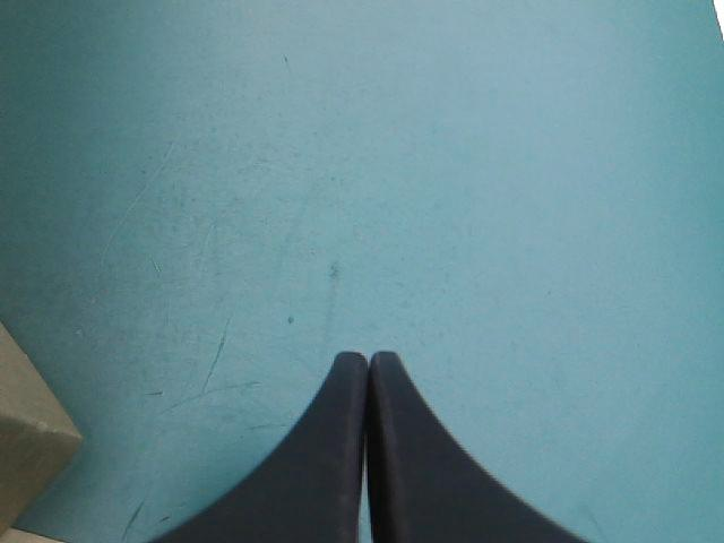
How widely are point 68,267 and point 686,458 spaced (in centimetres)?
35.8

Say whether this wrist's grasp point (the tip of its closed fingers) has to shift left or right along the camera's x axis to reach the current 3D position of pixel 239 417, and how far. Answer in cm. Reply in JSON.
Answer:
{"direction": "left", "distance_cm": 6.2}

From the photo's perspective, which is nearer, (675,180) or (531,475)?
(531,475)

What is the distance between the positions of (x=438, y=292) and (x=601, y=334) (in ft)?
0.349

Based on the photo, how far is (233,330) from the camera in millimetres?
300

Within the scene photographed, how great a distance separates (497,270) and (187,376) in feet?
0.618

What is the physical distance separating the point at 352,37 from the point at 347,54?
16mm

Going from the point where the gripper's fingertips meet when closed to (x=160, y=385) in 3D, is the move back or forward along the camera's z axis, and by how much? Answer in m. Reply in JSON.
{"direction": "forward", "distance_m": 0.158}

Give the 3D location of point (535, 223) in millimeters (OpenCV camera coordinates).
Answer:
(114, -14, 365)

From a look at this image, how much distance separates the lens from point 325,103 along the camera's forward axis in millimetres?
372

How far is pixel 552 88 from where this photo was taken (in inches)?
16.54

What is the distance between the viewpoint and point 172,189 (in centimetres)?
32.3

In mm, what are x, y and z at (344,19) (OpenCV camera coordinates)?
(-12, -163, 405)

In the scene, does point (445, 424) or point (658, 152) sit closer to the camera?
point (445, 424)

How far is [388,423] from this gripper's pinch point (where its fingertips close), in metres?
0.034

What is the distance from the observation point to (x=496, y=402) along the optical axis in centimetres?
31.3

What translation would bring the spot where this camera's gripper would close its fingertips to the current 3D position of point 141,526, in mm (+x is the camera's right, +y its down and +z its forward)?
(-99, 94, 130)

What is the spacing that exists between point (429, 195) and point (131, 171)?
0.586 ft

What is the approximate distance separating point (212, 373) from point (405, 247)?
0.433 ft

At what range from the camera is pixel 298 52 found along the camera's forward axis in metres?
0.385

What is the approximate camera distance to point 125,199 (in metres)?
0.314

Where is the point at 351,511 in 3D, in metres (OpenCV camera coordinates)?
(-0.001, 0.031, 0.065)

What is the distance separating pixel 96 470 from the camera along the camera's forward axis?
0.848ft

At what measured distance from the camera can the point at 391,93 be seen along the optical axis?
1.266ft
